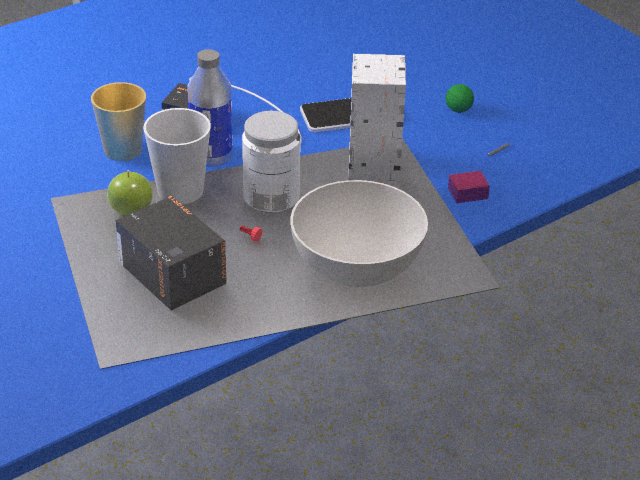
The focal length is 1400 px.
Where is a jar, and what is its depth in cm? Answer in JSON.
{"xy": [271, 161], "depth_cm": 184.0}
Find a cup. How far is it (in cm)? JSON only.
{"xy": [178, 160], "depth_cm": 185.3}
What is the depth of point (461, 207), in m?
1.920
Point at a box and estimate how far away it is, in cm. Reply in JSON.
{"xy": [171, 252], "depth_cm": 171.6}
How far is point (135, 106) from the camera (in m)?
1.995
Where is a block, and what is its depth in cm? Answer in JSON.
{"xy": [468, 186], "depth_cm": 191.7}
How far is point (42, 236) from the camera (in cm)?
185.4
